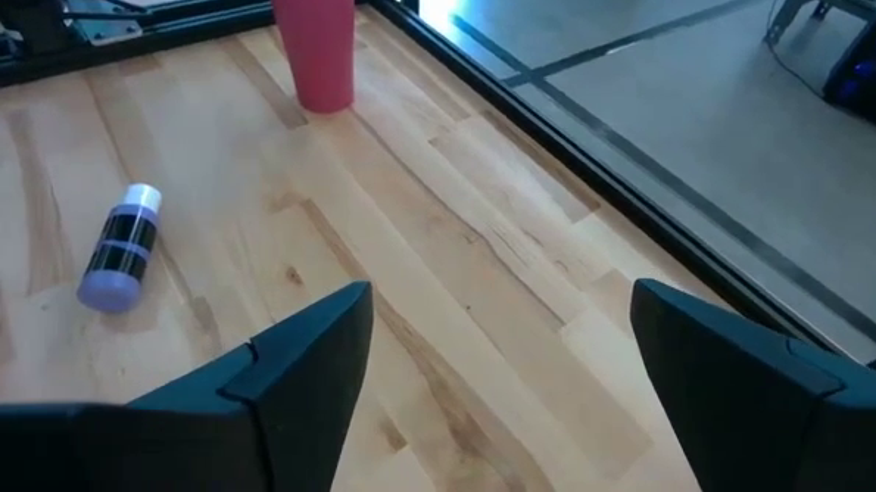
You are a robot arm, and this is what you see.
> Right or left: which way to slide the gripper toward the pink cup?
Left.
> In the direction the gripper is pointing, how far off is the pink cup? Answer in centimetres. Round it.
35 centimeters.
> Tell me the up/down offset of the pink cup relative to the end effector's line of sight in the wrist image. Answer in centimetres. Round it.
Up by 8 centimeters.
